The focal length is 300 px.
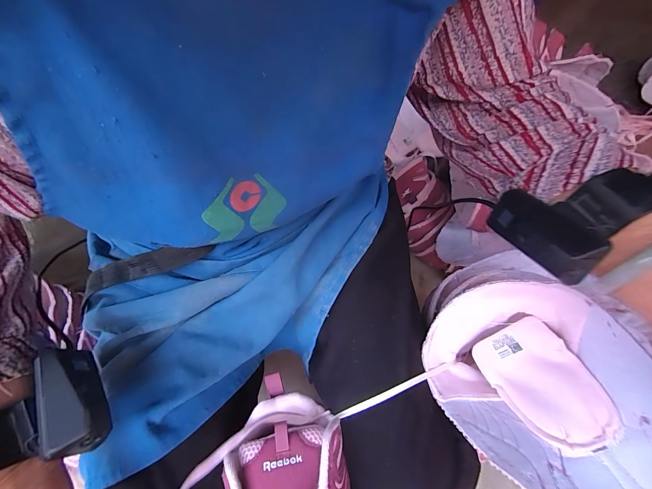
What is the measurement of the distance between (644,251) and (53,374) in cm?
37.7

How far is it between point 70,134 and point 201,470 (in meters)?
0.258

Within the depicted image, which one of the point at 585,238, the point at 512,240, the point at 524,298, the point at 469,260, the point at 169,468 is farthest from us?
the point at 469,260

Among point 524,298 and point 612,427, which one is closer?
point 612,427

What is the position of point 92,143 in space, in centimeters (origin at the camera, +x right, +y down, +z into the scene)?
(-13.4, -5.8, 17.0)

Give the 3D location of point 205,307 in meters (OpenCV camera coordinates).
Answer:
(-0.116, 0.061, 0.286)

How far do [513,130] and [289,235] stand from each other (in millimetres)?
210

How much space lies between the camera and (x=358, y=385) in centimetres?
27.7

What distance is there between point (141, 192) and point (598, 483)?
0.373m

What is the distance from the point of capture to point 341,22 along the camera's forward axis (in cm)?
16.0

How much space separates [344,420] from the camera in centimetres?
26.6

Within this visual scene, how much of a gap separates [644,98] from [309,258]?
1.228 metres

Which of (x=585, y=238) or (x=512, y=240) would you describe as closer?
(x=585, y=238)

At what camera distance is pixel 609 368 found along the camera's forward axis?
23.2 cm

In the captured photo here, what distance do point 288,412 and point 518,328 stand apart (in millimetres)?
249

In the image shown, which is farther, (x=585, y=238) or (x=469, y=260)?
(x=469, y=260)

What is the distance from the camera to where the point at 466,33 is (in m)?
0.192

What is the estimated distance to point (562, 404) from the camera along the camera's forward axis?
24.3 centimetres

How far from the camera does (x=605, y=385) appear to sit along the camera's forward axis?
0.233 m

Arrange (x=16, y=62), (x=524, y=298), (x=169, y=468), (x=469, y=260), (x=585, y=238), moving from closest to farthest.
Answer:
(x=16, y=62)
(x=585, y=238)
(x=169, y=468)
(x=524, y=298)
(x=469, y=260)

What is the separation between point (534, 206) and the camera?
20.4 cm

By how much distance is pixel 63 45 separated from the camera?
0.130 metres

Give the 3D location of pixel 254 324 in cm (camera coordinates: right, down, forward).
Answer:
(-7.6, 8.5, 31.3)
